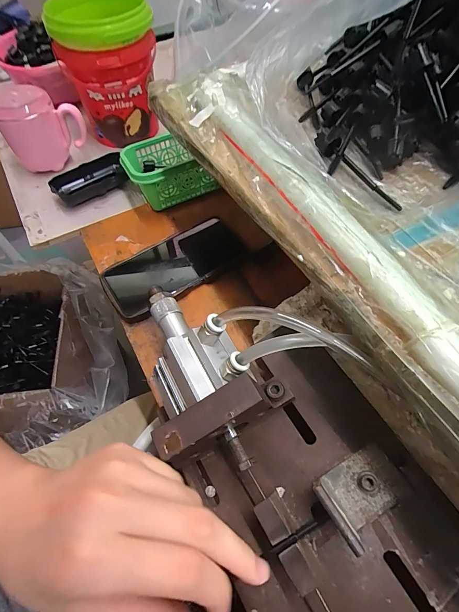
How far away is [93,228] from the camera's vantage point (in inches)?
16.21

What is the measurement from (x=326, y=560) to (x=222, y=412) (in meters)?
0.12

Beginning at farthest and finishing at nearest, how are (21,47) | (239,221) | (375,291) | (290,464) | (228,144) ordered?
(21,47) > (239,221) > (228,144) > (290,464) > (375,291)

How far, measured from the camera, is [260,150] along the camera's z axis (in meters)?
0.24

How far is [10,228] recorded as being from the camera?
54.59 inches

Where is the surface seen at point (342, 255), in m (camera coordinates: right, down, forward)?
(0.064, -0.028, 0.184)

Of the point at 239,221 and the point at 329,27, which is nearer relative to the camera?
the point at 329,27

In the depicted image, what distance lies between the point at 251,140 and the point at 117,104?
1.021 ft

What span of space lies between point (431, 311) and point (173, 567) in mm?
162

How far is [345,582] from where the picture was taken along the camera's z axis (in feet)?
0.61

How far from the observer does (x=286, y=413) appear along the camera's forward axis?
0.774 feet

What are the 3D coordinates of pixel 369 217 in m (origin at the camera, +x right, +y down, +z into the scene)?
(0.093, -0.058, 0.217)

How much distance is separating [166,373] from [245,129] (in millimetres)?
199

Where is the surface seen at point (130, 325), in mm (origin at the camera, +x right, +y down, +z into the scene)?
(-107, 22, 329)

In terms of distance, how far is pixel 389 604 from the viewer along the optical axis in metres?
0.18

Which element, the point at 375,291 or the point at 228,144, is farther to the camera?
the point at 228,144

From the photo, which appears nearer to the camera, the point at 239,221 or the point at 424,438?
the point at 424,438

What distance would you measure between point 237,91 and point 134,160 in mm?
200

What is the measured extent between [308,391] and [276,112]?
8.80 inches

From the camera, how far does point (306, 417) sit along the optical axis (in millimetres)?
231

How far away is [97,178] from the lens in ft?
1.50

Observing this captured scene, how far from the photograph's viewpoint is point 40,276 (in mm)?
721

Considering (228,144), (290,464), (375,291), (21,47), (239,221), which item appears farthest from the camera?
(21,47)
